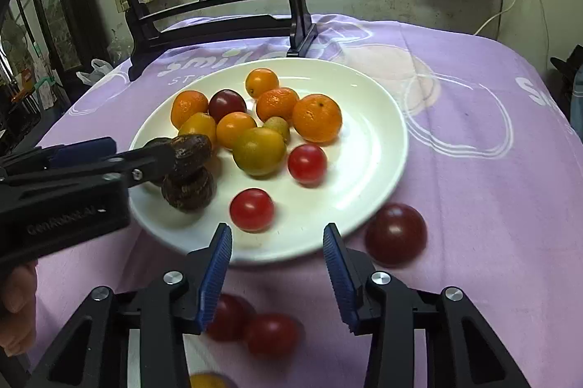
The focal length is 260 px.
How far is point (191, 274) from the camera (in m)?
0.08
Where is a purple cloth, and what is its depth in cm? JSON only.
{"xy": [484, 173], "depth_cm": 17.1}
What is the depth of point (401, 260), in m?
0.13
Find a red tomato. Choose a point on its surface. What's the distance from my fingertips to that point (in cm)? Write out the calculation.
Where the fingertips would meet: pixel (280, 235), depth ~ 12.9 cm
Red tomato: pixel (252, 209), depth ~ 16.4 cm
Forward = object depth - fingertip depth = 16.4 - 12.9 = 3.5 cm
Right of the fingertips ~ -1.8 cm
Down from the fingertips ~ -0.7 cm
Distance = sqrt(forward**2 + right**2 + down**2) = sqrt(3.5**2 + (-1.8)**2 + (-0.7)**2) = 4.0 cm
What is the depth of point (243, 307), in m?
0.14
